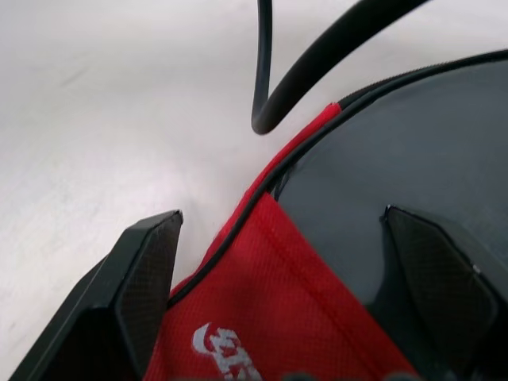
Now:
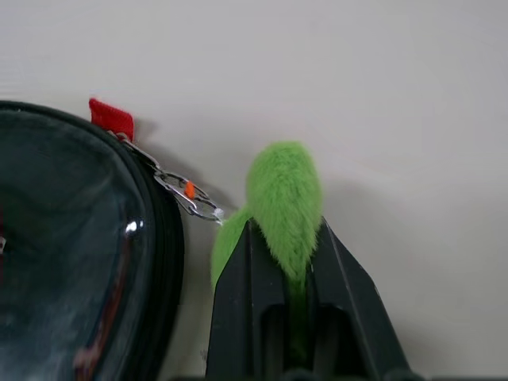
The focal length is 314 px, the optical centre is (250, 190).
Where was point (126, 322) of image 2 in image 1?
out of view
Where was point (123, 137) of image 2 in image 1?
out of view
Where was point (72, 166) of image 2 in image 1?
out of view
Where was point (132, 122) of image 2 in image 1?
out of view
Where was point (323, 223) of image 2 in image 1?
on the gripper
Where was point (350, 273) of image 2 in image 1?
on the gripper
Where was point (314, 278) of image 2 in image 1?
on the gripper
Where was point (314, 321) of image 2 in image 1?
on the gripper
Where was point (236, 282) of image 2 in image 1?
on the gripper
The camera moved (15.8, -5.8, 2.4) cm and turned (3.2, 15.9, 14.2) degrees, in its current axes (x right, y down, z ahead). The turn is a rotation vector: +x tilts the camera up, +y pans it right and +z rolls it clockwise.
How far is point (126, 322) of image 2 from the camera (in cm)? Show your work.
Same point in image 1: out of view, so can't triangulate
Estimated depth ~ 9.9 cm
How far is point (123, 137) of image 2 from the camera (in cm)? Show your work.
Same point in image 1: out of view, so can't triangulate
Estimated depth ~ 15.5 cm
